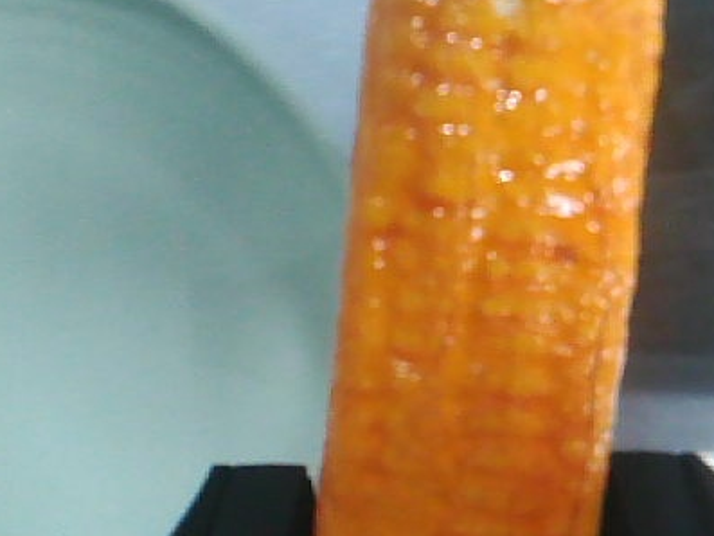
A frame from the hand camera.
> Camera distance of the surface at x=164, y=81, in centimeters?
The surface at x=164, y=81 sits about 20.6 centimeters away.
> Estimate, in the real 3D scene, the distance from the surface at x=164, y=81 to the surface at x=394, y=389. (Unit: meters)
Best guess: 0.129 meters.
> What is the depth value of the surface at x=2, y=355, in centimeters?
Close to 22.5 centimeters.
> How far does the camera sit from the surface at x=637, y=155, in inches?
The surface at x=637, y=155 sits about 4.1 inches away.
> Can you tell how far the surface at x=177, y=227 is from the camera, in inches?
Somewhere near 8.4 inches.
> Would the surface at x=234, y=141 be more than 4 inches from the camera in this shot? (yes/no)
Yes.
